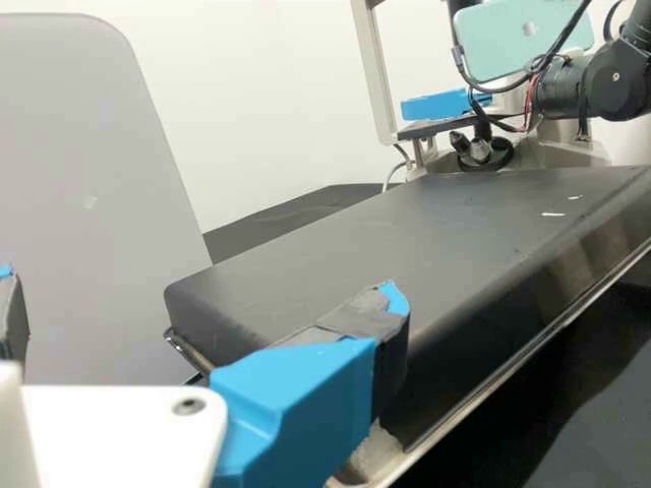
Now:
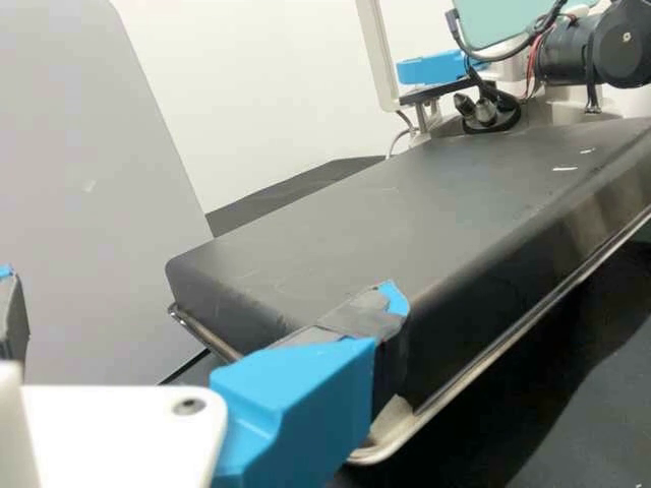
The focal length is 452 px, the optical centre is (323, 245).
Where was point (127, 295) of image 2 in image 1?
[124, 317]
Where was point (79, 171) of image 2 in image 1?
[86, 195]
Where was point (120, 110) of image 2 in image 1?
[129, 138]
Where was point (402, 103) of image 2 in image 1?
[400, 137]
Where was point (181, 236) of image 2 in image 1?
[181, 260]
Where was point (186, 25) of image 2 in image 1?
[193, 51]
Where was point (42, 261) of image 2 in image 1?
[43, 282]
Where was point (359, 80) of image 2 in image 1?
[359, 110]
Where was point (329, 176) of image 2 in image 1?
[325, 201]
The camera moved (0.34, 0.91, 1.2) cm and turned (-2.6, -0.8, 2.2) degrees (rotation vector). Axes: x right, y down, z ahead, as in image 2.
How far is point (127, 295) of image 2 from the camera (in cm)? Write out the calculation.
Same point in image 1: (124, 317)
Lens distortion: small
Without the rotation = (124, 317) rotated by (2.6, 0.8, -2.2) degrees = (135, 303)
Parallax in x = 135 - 127 = 8 px, too small to triangulate
Depth ≈ 44.1 cm
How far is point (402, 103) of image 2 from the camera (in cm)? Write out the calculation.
Same point in image 1: (400, 137)
Lens distortion: small
Without the rotation = (400, 137) rotated by (2.6, 0.8, -2.2) degrees = (403, 112)
Parallax in y = 112 - 103 = 9 px, too small to triangulate
Depth ≈ 64.6 cm
